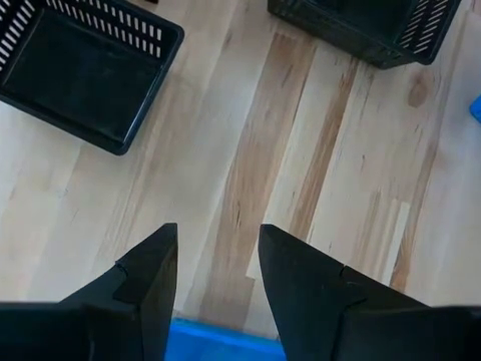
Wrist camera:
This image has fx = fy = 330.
If the photo were rotated 360 degrees, which side would the black basket at pixel <68, 58> end up on, left or right? Return JSON. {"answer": "left"}
Measured horizontally, which side edge of the photo is a shorter distance from the black basket at pixel <68, 58>: right or left? Return JSON. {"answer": "left"}
